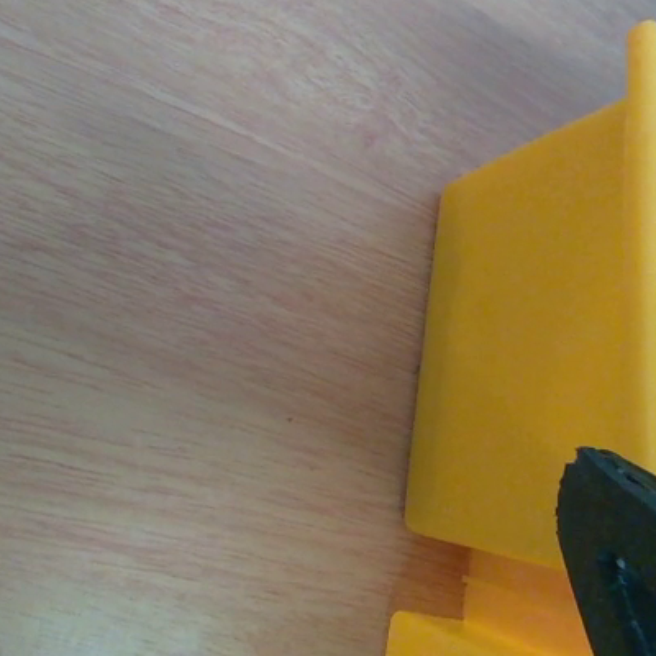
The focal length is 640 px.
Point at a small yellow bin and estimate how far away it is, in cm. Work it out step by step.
Position in the image: (564, 269)
Endpoints: (512, 558), (643, 23)
Apparent size = sqrt((643 - 512)^2 + (558 - 23)^2) = 551 px
True size ≈ 11.5 cm
Depth = focal length * true size / apparent size = 640 * 11.5 / 551 = 13.4 cm
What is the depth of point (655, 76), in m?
0.129
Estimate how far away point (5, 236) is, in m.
0.147
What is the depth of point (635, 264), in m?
0.118
